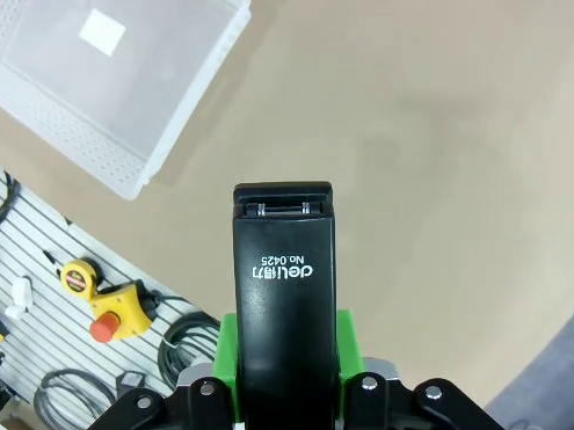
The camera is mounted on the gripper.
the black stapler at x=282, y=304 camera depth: 10.9 centimeters
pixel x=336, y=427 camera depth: 11.2 centimeters
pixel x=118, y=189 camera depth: 36.8 centimeters
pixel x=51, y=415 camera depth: 76.4 centimeters
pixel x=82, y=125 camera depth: 41.7 centimeters
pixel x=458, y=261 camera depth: 43.5 centimeters
